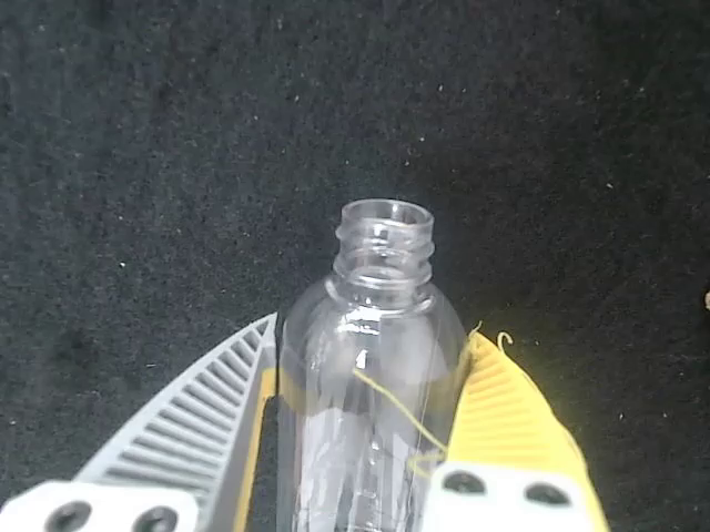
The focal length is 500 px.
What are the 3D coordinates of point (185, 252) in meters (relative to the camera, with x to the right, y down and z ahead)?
(-0.041, -0.002, 0.132)

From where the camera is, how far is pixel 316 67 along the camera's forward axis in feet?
0.388

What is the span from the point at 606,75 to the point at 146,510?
12.8cm

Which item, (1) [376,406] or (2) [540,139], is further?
(2) [540,139]

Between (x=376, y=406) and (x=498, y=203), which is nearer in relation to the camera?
(x=376, y=406)

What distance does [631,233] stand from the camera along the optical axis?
0.132 m

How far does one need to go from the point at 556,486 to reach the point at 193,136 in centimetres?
10.4

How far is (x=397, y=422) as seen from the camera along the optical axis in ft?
0.329

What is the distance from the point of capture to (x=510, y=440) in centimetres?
9.0

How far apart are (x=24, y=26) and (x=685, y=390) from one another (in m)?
0.199

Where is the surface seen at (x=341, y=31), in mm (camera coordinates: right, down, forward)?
(0, -52, 116)

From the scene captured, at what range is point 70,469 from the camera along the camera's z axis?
0.154 m

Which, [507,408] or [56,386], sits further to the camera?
[56,386]

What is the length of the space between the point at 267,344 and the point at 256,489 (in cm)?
6.1

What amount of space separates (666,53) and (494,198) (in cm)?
5.1

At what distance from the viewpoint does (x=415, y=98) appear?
121 mm

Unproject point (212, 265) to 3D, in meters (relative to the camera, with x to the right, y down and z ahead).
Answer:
(-0.034, 0.002, 0.133)

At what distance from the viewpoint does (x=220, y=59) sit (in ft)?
0.385

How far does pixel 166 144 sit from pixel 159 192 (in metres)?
0.012

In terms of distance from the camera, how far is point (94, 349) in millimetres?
141

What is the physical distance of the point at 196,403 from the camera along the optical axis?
0.096 metres
